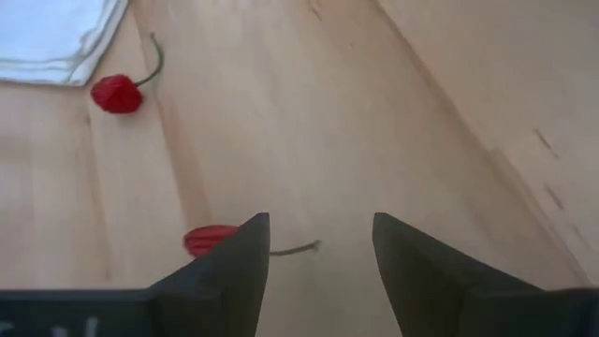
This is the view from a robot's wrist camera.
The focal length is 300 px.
up or down in the picture so the gripper points at the red chilli at (117, 96)
(A) up
(B) down
A
How far is it, along the gripper's heading, from the fingertips to the red chilli at (117, 96)?
(A) 5 centimeters
(B) 12 centimeters
(C) 8 centimeters
(D) 3 centimeters
C
Find the left/right offset of the red chilli at (117, 96) relative to the tips of the gripper.
(A) left: 11 centimeters
(B) right: 11 centimeters
A
